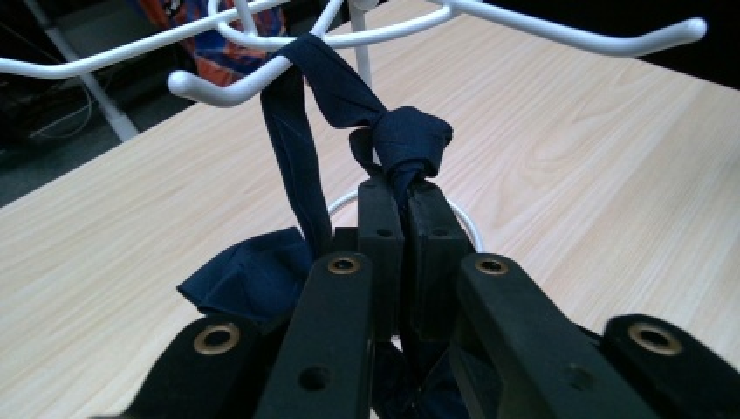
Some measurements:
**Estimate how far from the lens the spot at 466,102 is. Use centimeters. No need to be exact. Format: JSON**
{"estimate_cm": 41}

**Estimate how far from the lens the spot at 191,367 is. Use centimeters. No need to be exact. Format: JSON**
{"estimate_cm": 6}

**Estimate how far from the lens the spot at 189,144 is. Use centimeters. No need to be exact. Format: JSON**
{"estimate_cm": 40}

